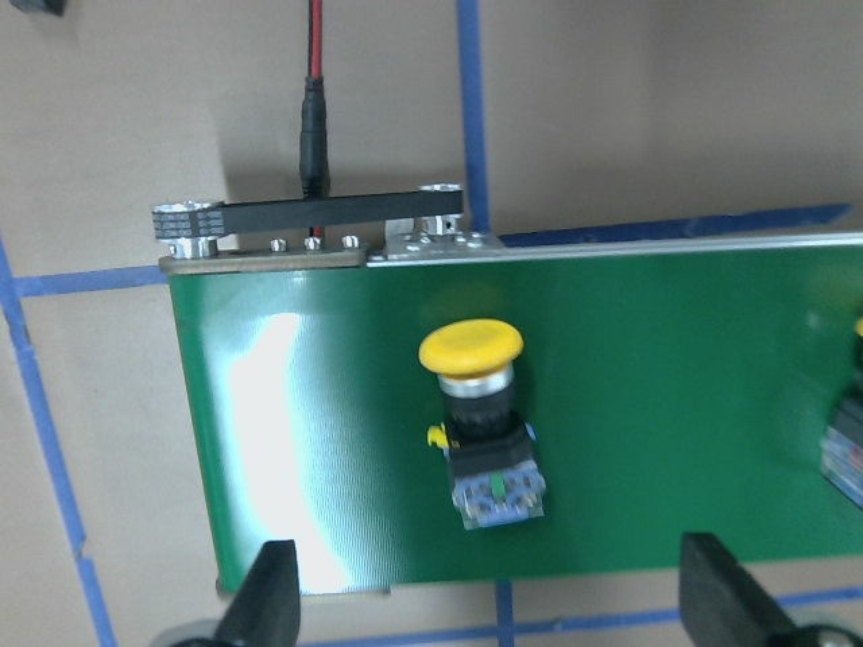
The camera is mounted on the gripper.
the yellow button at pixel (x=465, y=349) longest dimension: 41 mm
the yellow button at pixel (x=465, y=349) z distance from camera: 245 mm
